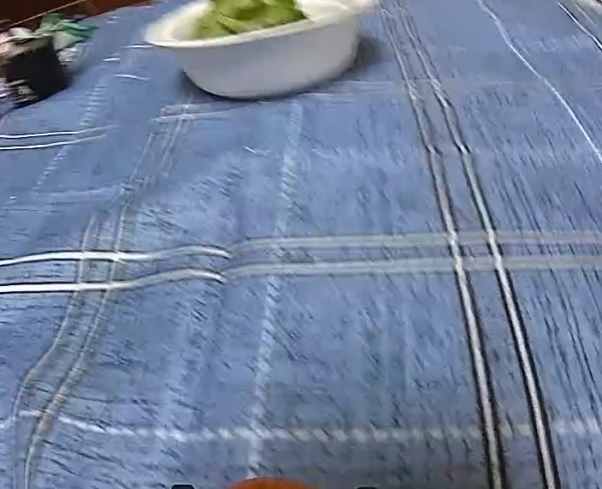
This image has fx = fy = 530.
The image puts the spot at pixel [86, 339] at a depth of 0.187 meters.
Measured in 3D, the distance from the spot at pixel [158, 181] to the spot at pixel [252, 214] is 0.064 meters.
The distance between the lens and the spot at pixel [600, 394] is 0.141 meters.
